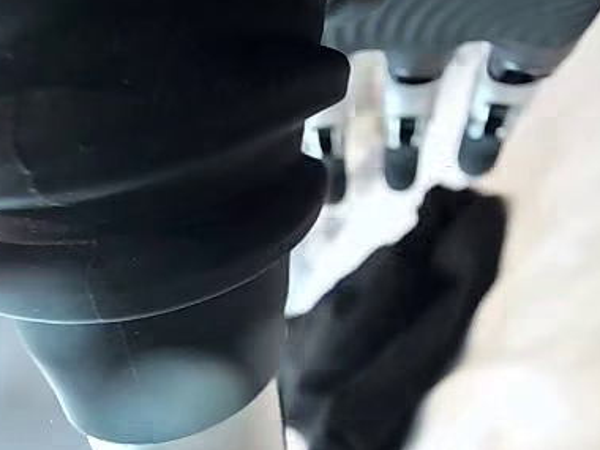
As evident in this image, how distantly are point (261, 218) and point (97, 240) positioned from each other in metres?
0.019

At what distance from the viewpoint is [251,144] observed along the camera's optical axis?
0.054 metres

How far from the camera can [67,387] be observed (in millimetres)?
71

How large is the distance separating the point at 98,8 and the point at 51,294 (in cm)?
3.4

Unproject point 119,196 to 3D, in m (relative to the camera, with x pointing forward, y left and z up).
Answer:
(0.054, 0.020, 0.003)

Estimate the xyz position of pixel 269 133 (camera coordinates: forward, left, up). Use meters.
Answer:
(0.055, 0.003, 0.011)

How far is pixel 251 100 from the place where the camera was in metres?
0.050

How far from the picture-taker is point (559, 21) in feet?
0.262

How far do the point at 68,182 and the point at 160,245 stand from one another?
1.2 cm

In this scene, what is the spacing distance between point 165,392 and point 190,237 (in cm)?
2.6

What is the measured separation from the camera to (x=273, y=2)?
0.053 m

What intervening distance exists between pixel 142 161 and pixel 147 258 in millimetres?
14

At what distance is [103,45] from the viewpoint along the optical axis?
0.152 feet

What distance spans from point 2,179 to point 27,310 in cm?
1.9

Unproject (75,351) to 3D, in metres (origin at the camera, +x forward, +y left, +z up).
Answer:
(0.068, 0.030, -0.017)

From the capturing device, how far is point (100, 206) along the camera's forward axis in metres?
0.056

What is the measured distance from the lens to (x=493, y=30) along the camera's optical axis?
8.4 centimetres

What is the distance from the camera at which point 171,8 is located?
47mm
